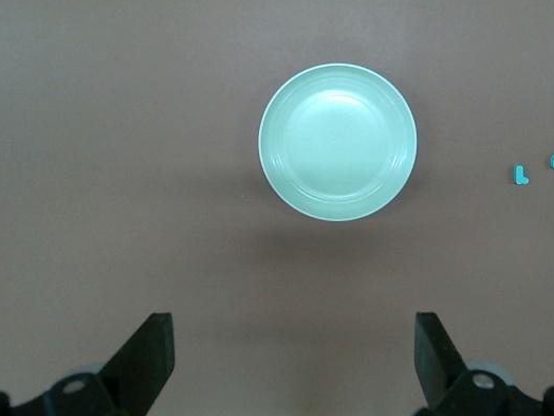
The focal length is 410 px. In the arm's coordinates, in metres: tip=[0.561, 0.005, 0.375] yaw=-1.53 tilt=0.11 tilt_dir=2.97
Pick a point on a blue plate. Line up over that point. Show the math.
Blue plate: pixel (337, 132)
Where the gripper would land: (320, 156)
Offset right in the image ≈ 0.022 m
Offset up in the image ≈ 0.031 m
Image right, in the arm's axes = (cos(yaw), sin(yaw)) = (cos(-1.53), sin(-1.53)) = (0.041, -0.999)
Image up, in the arm's axes = (-sin(yaw), cos(yaw)) = (0.999, 0.041)
Move = offset right × image right + offset up × image up = 0.022 × (0.041, -0.999) + 0.031 × (0.999, 0.041) = (0.032, -0.021) m
Target = tip + move = (0.561, 0.005) + (0.032, -0.021) = (0.593, -0.016) m
Distance to move = √(0.032² + (-0.021)²) = 0.038 m
Lined up to begin with (within 0.02 m)? 0.038 ≥ 0.02, so no
